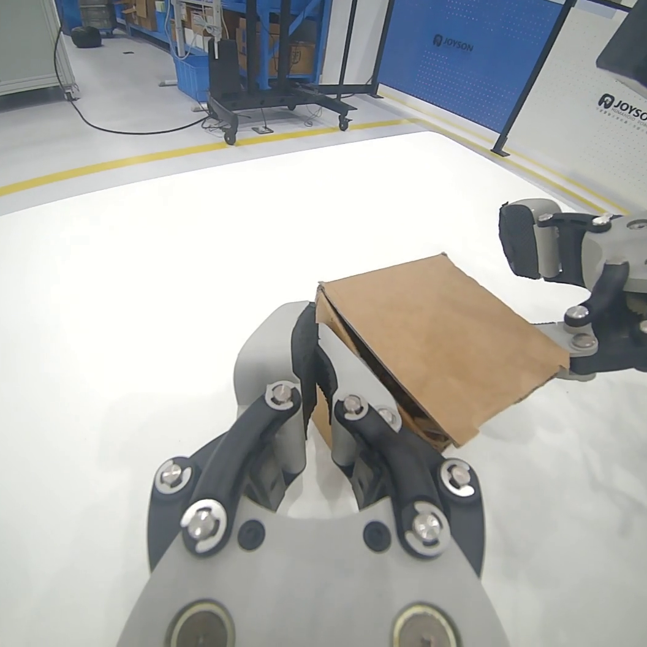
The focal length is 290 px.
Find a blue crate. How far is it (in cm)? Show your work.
Position in the image: (191, 70)
Edge pixels: (190, 55), (190, 96)
Apparent size = 96 − 55 = 41 px
Actual size ≈ 29.1 cm
Depth = focal length × actual size ÷ apparent size = 290 × 29.1 ÷ 41 = 205.8 cm
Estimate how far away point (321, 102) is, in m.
2.16
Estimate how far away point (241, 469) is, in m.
0.07
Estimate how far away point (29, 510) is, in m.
0.12
